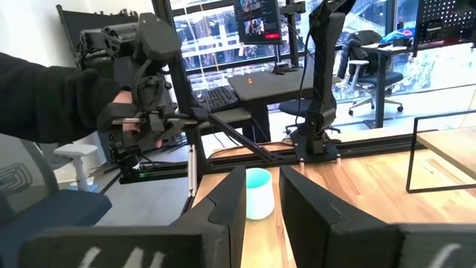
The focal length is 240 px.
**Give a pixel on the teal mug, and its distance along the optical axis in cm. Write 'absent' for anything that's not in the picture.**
column 258, row 193, 51.2 cm

